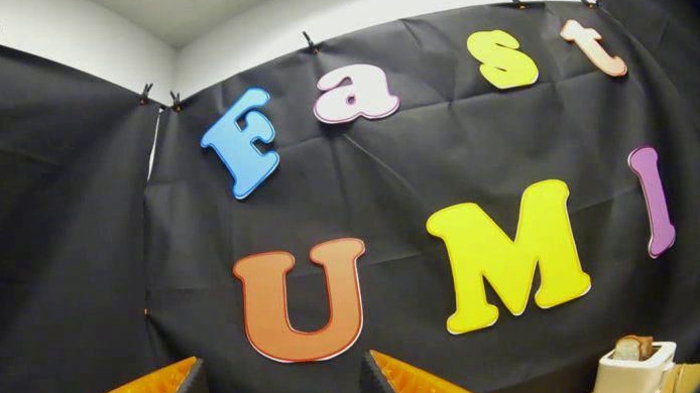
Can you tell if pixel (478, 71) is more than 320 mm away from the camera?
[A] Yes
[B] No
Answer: A
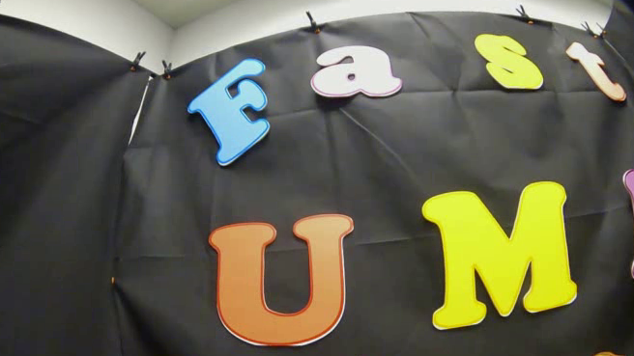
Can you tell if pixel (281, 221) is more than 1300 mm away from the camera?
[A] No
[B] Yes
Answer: A
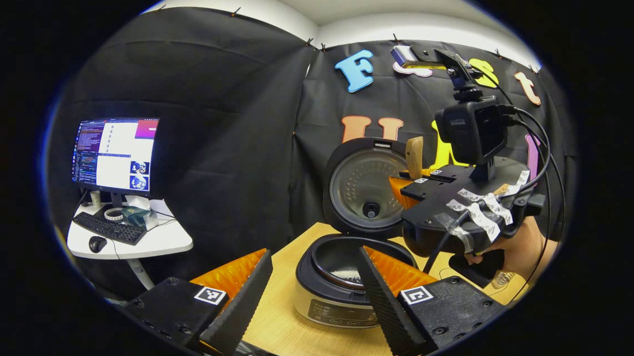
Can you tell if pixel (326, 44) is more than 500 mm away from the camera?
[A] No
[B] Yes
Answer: B
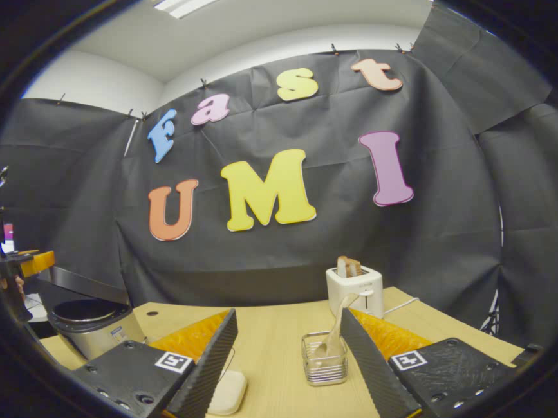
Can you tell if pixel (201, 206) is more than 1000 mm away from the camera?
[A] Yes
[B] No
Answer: B
